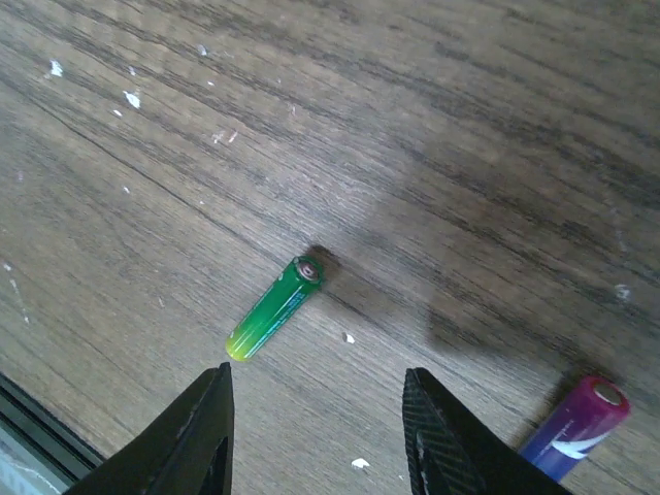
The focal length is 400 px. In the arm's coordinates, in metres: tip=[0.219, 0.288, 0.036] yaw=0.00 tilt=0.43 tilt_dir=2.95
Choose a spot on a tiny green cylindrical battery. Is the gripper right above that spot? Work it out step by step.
Tiny green cylindrical battery: at (301, 278)
Going straight down, the gripper lands at: (367, 343)
Error right in the image ≈ -0.015 m
Error up in the image ≈ 0.021 m
Image right, in the arm's axes = (cos(yaw), sin(yaw)) = (cos(0.00), sin(0.00)) = (1.000, 0.000)
Image up, in the arm's axes = (-sin(yaw), cos(yaw)) = (0.000, 1.000)
Move = error right × image right + error up × image up = -0.015 × (1.000, 0.000) + 0.021 × (0.000, 1.000) = (-0.015, 0.021) m
New position = tip + move = (0.219, 0.288) + (-0.015, 0.021) = (0.204, 0.309) m
Distance to move = √((-0.015)² + 0.021²) = 0.026 m
Lined up (within 0.02 m)? 0.026 ≥ 0.02, so no
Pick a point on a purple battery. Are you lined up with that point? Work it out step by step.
Purple battery: at (594, 407)
Going straight down, the gripper lands at: (367, 343)
Error right in the image ≈ 0.054 m
Error up in the image ≈ 0.003 m
Image right, in the arm's axes = (cos(yaw), sin(yaw)) = (cos(0.00), sin(0.00)) = (1.000, 0.000)
Image up, in the arm's axes = (-sin(yaw), cos(yaw)) = (0.000, 1.000)
Move = error right × image right + error up × image up = 0.054 × (1.000, 0.000) + 0.003 × (0.000, 1.000) = (0.054, 0.003) m
New position = tip + move = (0.219, 0.288) + (0.054, 0.003) = (0.273, 0.291) m
Distance to move = √(0.054² + 0.003²) = 0.054 m
Lined up (within 0.02 m)? 0.054 ≥ 0.02, so no
